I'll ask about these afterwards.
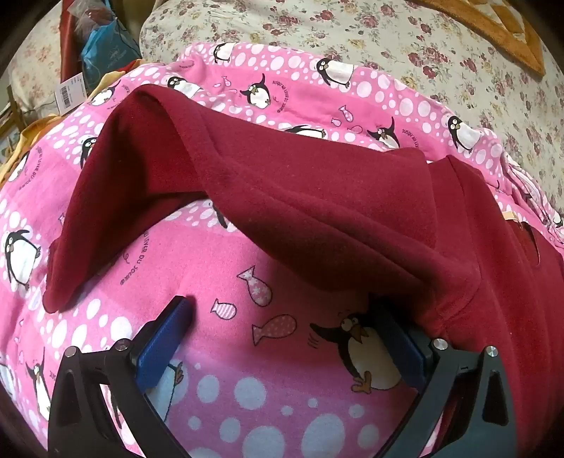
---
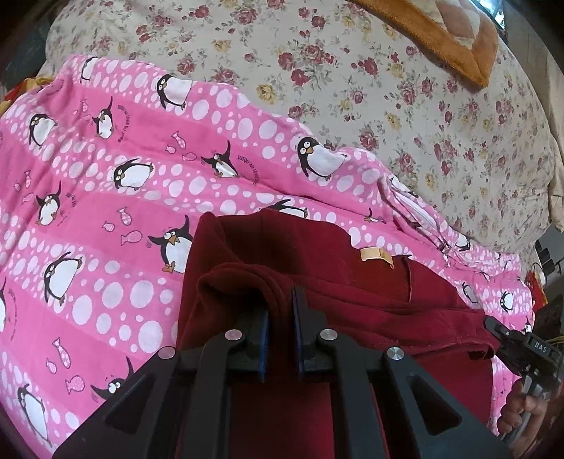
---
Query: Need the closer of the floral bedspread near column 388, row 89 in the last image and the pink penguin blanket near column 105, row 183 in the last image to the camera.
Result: the pink penguin blanket
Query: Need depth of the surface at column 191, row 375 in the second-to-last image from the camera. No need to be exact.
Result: 7 centimeters
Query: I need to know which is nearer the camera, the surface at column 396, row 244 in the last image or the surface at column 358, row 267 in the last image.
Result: the surface at column 358, row 267 in the last image
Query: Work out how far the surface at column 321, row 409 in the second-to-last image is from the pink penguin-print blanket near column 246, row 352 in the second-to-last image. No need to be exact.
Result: 4 centimeters
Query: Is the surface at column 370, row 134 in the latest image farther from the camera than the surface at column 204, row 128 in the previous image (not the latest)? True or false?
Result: true
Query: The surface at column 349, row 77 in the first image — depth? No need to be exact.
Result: 22 centimeters
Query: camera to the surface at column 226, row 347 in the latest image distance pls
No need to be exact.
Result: 7 centimeters
